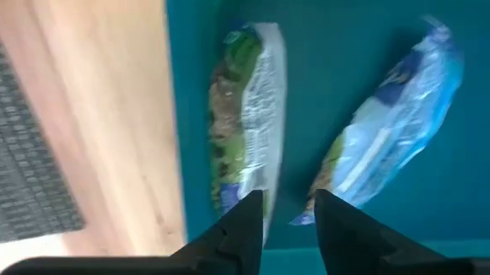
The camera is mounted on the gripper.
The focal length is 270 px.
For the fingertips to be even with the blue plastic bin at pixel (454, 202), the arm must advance 81mm.
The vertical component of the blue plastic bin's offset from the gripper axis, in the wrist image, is 49mm down.
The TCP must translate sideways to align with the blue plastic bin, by 132mm right.
